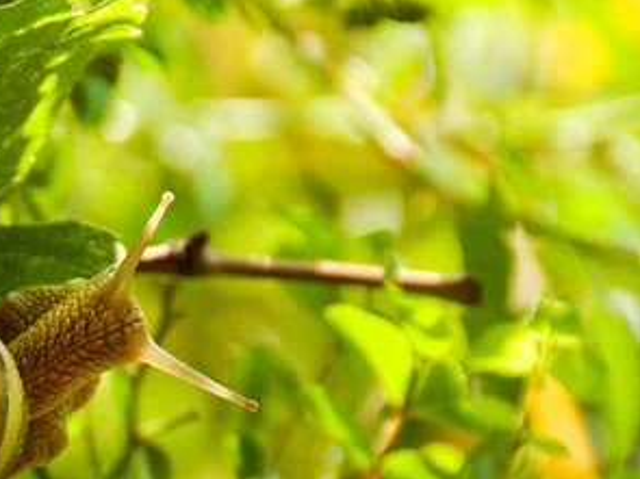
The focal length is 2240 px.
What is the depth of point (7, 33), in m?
0.234
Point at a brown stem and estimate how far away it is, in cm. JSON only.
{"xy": [304, 272], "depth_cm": 25.8}
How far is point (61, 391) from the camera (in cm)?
25.9
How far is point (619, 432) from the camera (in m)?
0.284
